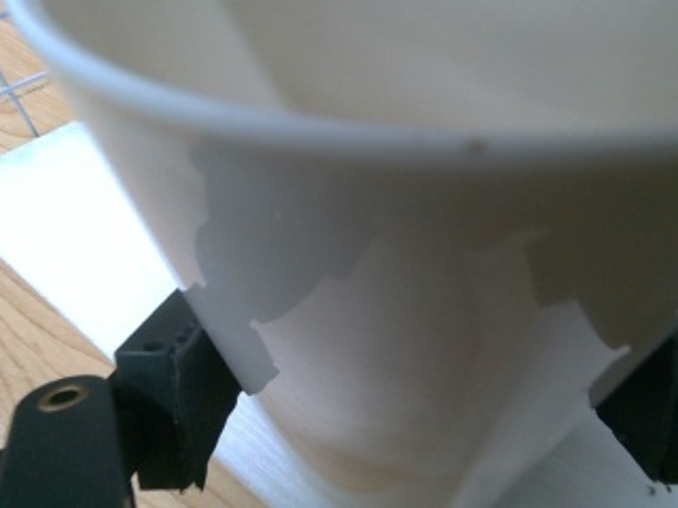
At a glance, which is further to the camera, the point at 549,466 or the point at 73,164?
the point at 73,164

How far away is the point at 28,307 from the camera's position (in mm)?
171

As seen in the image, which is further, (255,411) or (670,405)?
(255,411)

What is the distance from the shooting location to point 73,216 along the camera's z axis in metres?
0.180

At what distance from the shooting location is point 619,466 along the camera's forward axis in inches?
4.68

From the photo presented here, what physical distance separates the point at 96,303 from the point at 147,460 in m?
0.099

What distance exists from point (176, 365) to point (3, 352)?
0.428ft

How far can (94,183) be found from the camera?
19.2 centimetres

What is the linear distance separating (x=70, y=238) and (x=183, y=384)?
13.2cm

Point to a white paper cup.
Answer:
[424,255]

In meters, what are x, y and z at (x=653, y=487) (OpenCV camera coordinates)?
(0.079, 0.059, 0.111)

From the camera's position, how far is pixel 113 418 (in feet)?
0.195

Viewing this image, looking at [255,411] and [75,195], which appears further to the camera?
[75,195]

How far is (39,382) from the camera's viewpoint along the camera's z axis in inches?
5.98

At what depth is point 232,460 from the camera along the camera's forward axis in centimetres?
12.1

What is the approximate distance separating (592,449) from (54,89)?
1.018 ft

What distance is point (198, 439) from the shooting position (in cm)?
7.1

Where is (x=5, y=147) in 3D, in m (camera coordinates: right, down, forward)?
(-0.163, -0.052, 0.233)
